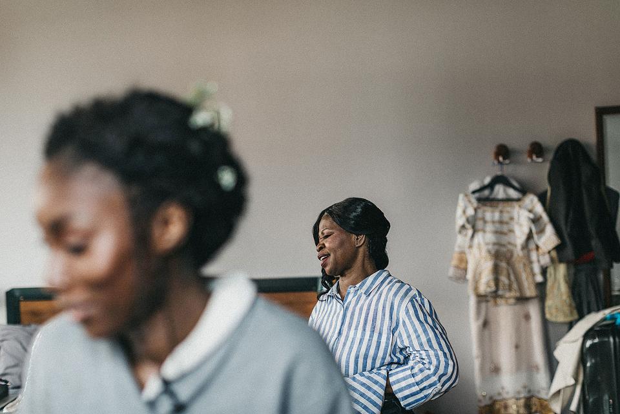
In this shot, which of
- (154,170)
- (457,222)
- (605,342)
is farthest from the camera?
(457,222)

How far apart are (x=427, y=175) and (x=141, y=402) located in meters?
3.34

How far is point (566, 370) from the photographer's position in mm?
3004

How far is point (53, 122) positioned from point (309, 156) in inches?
129

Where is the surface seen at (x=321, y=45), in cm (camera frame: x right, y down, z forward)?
(8, -102, 403)

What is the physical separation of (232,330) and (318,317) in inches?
67.0

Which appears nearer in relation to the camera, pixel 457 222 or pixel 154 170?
pixel 154 170

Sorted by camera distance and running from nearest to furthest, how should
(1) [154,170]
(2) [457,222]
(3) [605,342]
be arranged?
(1) [154,170] < (3) [605,342] < (2) [457,222]

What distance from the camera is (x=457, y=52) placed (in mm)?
4016

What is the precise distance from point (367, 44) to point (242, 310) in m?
3.41

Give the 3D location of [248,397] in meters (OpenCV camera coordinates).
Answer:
(-0.08, 0.25, 0.82)

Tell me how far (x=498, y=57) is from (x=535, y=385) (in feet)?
6.60

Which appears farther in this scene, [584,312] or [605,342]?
[584,312]

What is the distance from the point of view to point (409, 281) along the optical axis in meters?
3.99

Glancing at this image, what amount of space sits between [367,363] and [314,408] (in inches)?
55.8

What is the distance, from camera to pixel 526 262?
376cm

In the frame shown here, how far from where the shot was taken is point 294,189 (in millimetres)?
3998

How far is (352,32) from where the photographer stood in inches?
158

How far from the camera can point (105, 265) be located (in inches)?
28.5

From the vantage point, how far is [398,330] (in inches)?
88.1

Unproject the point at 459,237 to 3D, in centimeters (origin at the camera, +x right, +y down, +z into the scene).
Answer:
(90, 18, 382)

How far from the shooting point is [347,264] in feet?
8.11

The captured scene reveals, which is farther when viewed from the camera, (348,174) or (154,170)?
(348,174)
